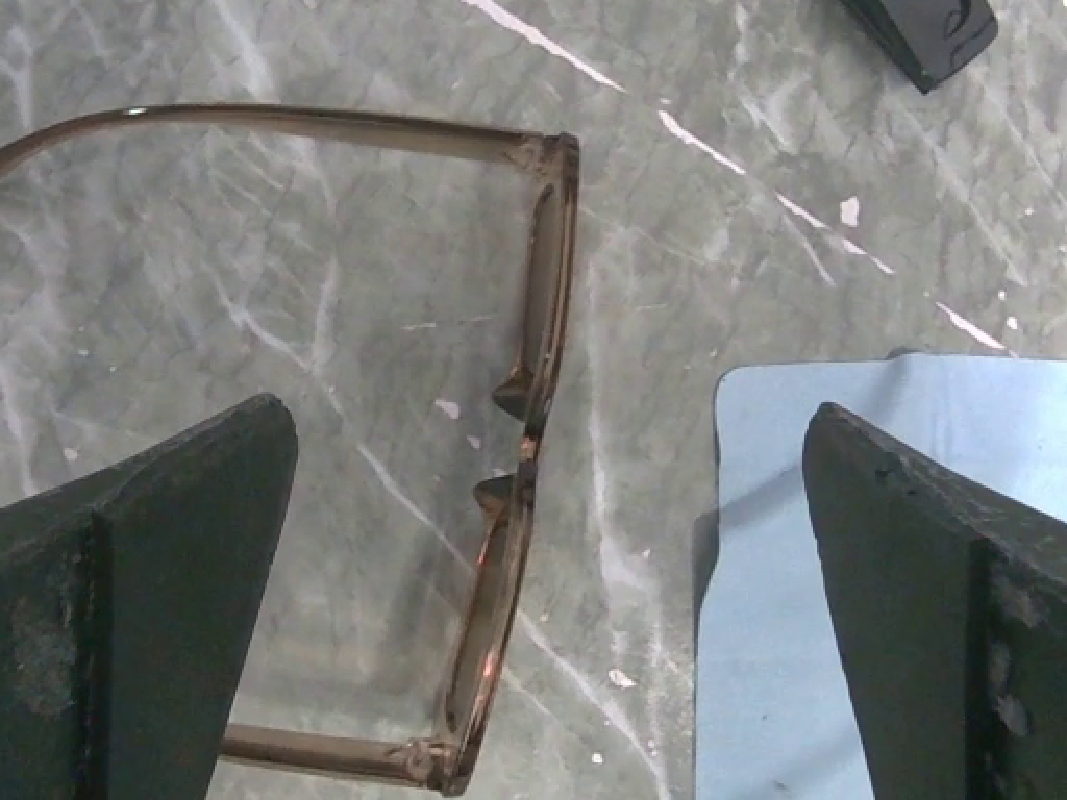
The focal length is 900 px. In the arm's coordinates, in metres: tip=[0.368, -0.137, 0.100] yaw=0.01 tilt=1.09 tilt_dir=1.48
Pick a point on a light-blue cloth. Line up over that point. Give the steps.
Light-blue cloth: pixel (1015, 419)
Going straight down, the gripper lands at: (493, 435)
Error right in the picture ~ 0.153 m
Error up in the picture ~ 0.008 m
Picture right, in the arm's axes = (cos(yaw), sin(yaw)) = (cos(0.01), sin(0.01)) = (1.000, 0.010)
Picture up, in the arm's axes = (-sin(yaw), cos(yaw)) = (-0.010, 1.000)
Move = error right * picture right + error up * picture up = 0.153 * (1.000, 0.010) + 0.008 * (-0.010, 1.000) = (0.153, 0.010) m
Target = tip + move = (0.368, -0.137) + (0.153, 0.010) = (0.521, -0.127) m
Distance to move = sqrt(0.153**2 + 0.010**2) = 0.153 m
Lined up to begin with (within 0.02 m)? 0.153 >= 0.02, so no
